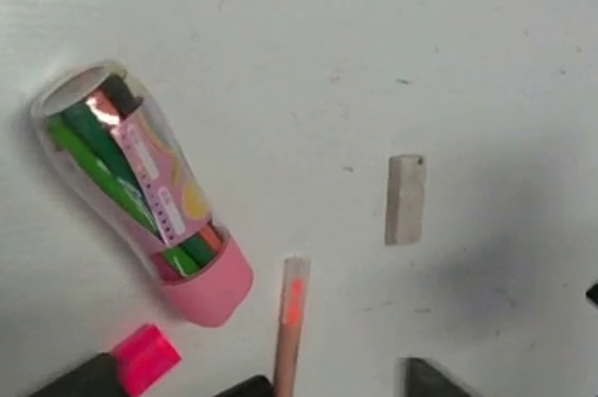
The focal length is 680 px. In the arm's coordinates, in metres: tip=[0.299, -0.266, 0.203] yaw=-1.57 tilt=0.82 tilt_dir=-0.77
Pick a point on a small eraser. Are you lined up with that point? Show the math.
Small eraser: pixel (405, 168)
Where the gripper would land if it went straight down: (13, 217)
Gap right in the picture ≈ 0.223 m
Gap up in the picture ≈ 0.003 m
Picture right, in the arm's axes = (cos(yaw), sin(yaw)) = (cos(-1.57), sin(-1.57)) = (0.001, -1.000)
Picture up, in the arm's axes = (-sin(yaw), cos(yaw)) = (1.000, 0.001)
Move = gap right · picture right + gap up · picture up = 0.223 · (0.001, -1.000) + 0.003 · (1.000, 0.001) = (0.003, -0.223) m
Goal = tip + move = (0.299, -0.266) + (0.003, -0.223) = (0.302, -0.489) m
Distance to move = √(0.003² + (-0.223)²) = 0.223 m
Lined up (within 0.02 m)? 0.223 ≥ 0.02, so no
